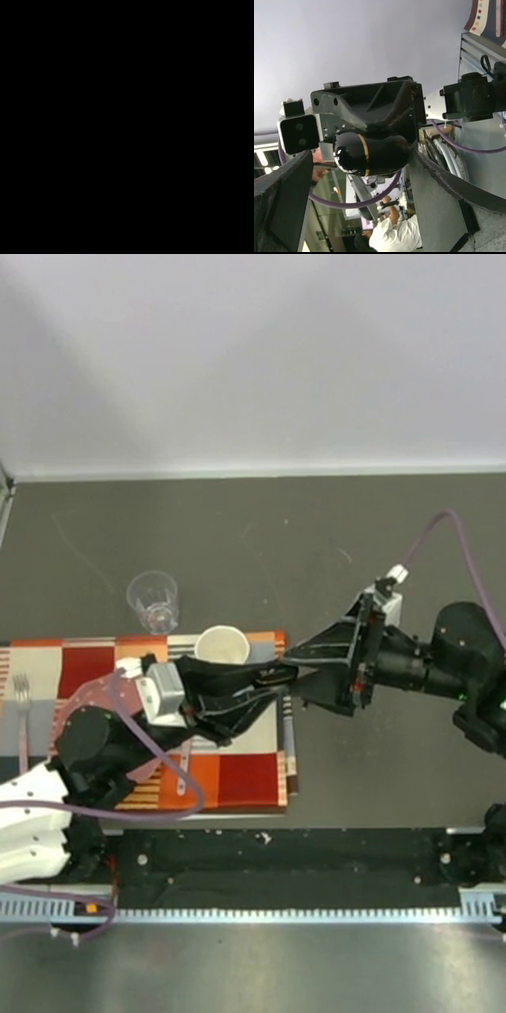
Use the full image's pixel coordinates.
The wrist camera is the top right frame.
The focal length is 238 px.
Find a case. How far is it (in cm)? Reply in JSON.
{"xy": [370, 152], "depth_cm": 13.3}
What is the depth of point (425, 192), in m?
0.108
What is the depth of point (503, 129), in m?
0.549
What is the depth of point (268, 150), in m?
0.868
